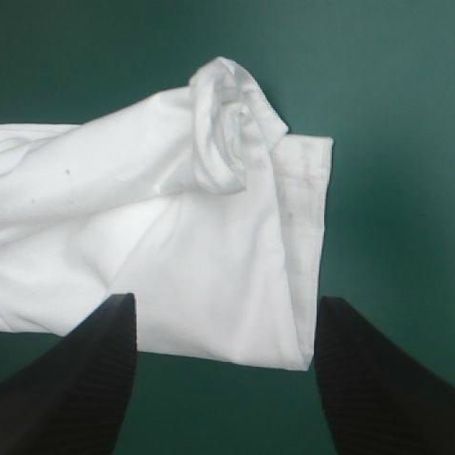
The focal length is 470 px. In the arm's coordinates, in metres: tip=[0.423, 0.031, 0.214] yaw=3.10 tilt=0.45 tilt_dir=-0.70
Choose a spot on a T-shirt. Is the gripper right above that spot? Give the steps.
T-shirt: at (156, 238)
Spot straight below the gripper: (313, 246)
Offset right in the picture ≈ -0.083 m
Offset up in the picture ≈ 0.001 m
Picture right, in the arm's axes = (cos(yaw), sin(yaw)) = (cos(3.10), sin(3.10)) = (-0.999, 0.042)
Picture up, in the arm's axes = (-sin(yaw), cos(yaw)) = (-0.042, -0.999)
Move = offset right × picture right + offset up × picture up = -0.083 × (-0.999, 0.042) + 0.001 × (-0.042, -0.999) = (0.083, -0.004) m
New position = tip + move = (0.423, 0.031) + (0.083, -0.004) = (0.506, 0.027) m
Length of the move = √(0.083² + (-0.004)²) = 0.083 m
Lined up (within 0.02 m)? 0.083 ≥ 0.02, so no
